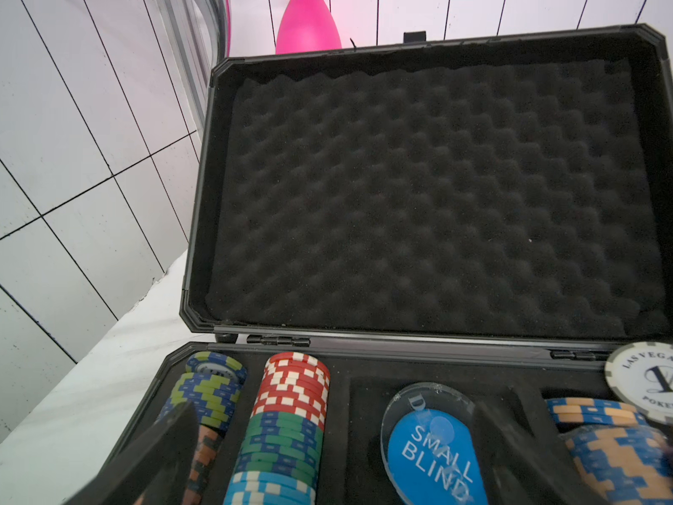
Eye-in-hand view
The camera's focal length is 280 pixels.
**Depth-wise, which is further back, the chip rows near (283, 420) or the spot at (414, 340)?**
The spot at (414, 340).

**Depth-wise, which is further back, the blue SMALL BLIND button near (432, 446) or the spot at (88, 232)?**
The spot at (88, 232).

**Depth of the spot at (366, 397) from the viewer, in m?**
About 0.16m.

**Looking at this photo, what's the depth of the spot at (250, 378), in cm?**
About 16cm.

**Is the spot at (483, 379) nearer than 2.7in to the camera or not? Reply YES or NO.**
NO.

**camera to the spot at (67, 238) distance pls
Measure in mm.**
About 265mm.

